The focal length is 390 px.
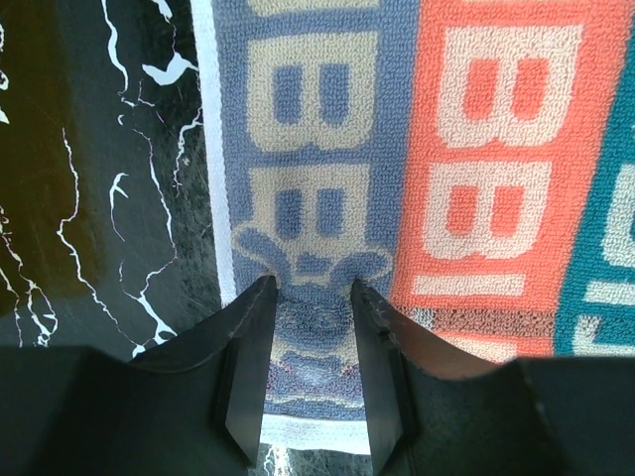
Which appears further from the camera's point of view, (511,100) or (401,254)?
(401,254)

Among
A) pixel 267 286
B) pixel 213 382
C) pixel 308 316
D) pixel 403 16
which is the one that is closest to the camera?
pixel 213 382

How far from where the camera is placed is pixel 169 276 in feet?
0.514

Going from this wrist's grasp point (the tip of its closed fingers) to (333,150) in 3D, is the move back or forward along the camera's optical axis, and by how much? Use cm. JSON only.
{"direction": "back", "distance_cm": 1.9}

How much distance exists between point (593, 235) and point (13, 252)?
22.1 cm

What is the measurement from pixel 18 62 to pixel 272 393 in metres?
0.159

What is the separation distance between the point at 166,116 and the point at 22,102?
53mm

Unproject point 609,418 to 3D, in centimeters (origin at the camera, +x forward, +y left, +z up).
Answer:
(3.1, -2.4, -1.4)

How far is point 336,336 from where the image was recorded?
15.8 cm

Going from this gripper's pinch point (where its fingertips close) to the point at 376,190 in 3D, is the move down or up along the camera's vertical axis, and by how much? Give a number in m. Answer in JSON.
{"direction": "up", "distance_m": 0.037}

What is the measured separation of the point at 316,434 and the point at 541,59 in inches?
6.75

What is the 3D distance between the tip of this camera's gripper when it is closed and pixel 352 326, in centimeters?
2.3

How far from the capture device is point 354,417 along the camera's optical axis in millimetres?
173

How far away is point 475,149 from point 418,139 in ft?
0.061

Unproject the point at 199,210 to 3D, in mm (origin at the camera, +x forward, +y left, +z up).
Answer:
(146, 45, 12)

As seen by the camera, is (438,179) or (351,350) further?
(351,350)

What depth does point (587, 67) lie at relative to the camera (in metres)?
0.115

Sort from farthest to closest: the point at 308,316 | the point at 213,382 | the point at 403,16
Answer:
the point at 308,316 → the point at 403,16 → the point at 213,382

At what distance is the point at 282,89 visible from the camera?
0.126 m

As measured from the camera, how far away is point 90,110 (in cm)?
13.6

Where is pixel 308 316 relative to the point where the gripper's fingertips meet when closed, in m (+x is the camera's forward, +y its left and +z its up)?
(0.007, 0.003, -0.011)

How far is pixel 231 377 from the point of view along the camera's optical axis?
0.256 ft

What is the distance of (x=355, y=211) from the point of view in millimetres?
137

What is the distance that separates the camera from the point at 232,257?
15.0 cm

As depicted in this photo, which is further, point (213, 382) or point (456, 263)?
point (456, 263)

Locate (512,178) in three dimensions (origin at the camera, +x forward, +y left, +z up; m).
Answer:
(0.127, -0.064, 0.021)
